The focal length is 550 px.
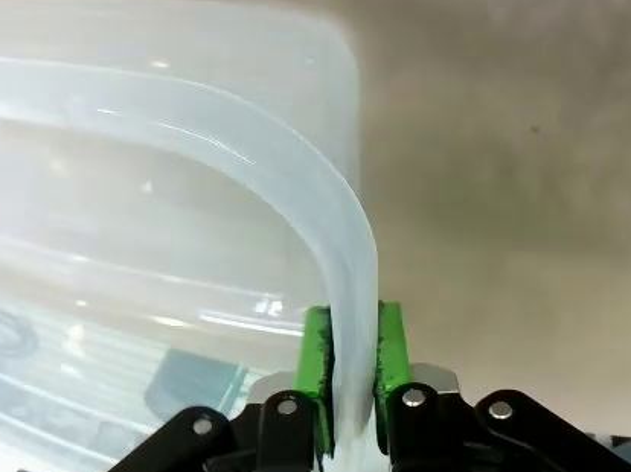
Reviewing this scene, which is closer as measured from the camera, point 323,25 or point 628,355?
point 323,25

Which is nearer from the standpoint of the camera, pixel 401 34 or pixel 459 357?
pixel 401 34

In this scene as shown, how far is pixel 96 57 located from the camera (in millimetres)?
194

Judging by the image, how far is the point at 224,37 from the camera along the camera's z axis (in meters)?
0.176

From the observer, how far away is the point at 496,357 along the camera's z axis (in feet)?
0.825

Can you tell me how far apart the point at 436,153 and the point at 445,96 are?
0.87 inches

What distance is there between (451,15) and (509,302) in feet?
0.413

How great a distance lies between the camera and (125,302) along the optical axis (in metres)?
0.278

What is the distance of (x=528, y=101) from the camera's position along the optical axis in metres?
0.165

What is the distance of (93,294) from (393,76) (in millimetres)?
199

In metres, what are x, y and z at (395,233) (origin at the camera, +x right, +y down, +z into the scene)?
(0.031, -0.001, 0.216)

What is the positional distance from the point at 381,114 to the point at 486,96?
0.117 ft

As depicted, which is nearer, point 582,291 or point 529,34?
point 529,34

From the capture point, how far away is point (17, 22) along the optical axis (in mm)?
190

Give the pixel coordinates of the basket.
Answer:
(160, 89)

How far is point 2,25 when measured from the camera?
19.3 centimetres

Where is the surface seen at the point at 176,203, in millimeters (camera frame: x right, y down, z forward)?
(-60, -14, 232)

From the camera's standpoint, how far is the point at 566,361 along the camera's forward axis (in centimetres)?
24.2
